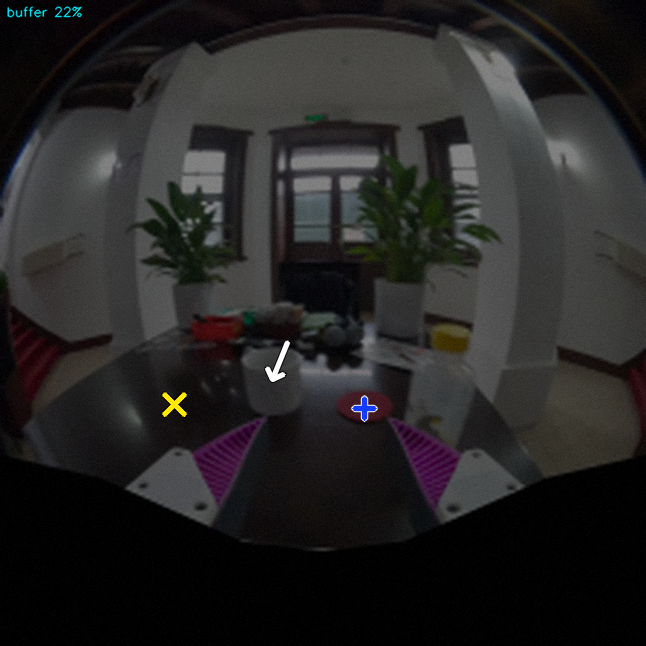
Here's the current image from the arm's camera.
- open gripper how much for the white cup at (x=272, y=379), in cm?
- 8.2 centimeters or so.
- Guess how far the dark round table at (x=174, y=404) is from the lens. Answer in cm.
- Estimated at 36.2 centimeters.
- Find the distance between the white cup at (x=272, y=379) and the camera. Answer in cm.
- Close to 34.4 centimeters.
